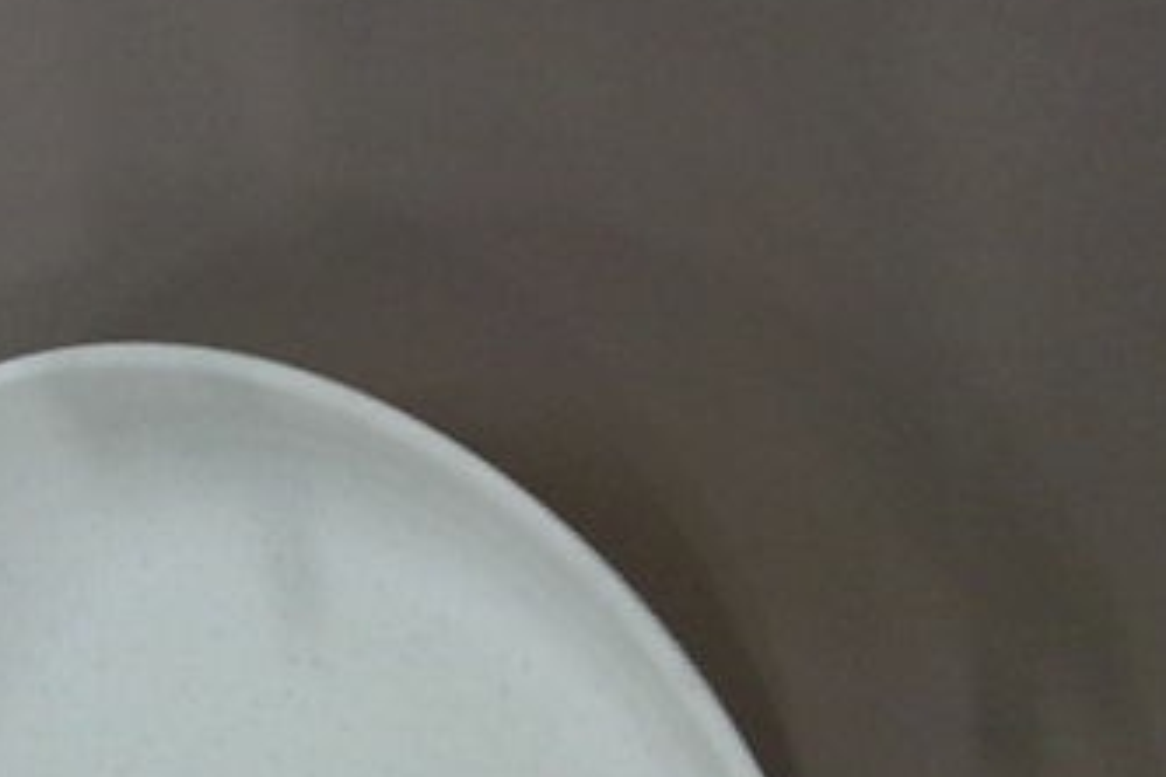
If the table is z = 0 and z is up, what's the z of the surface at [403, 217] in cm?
It's 0.0 cm up.

